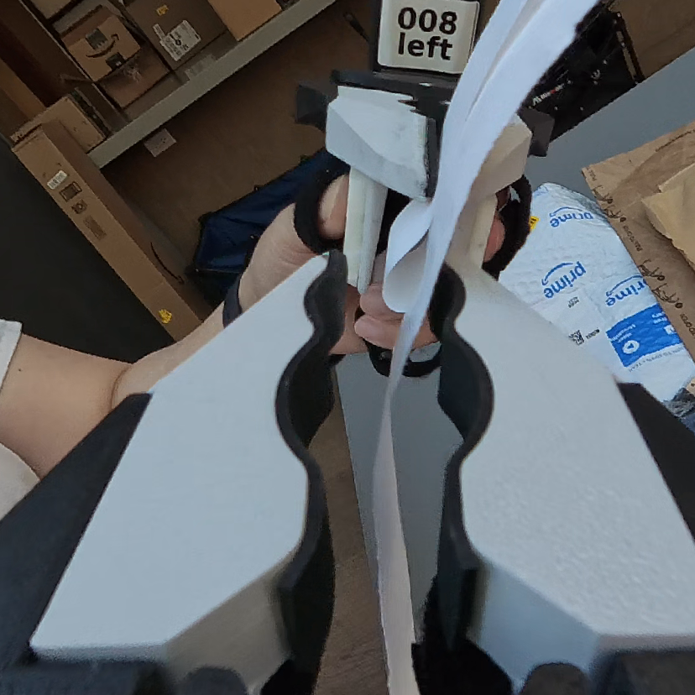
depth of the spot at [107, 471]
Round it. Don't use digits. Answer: Nine centimetres
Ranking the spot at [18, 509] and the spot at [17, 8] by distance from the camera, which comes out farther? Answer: The spot at [17, 8]
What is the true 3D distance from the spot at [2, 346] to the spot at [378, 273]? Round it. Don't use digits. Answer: Thirty-four centimetres
